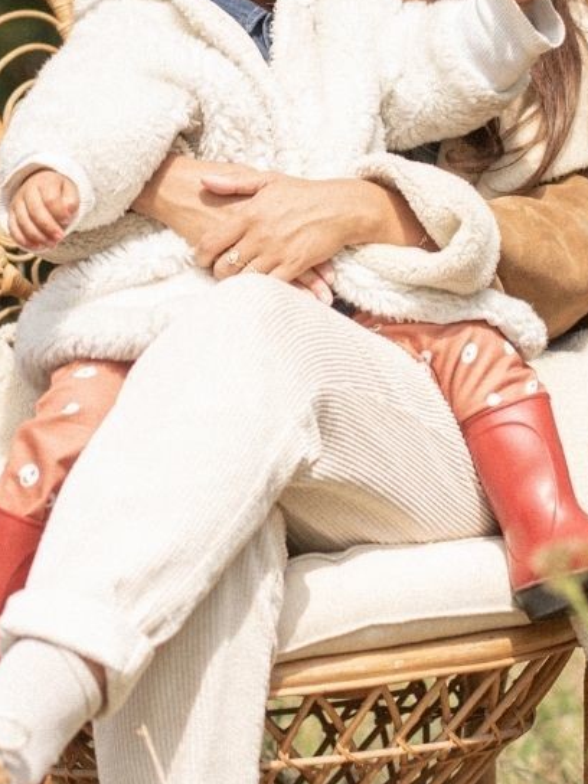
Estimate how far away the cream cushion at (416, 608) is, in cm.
196.9
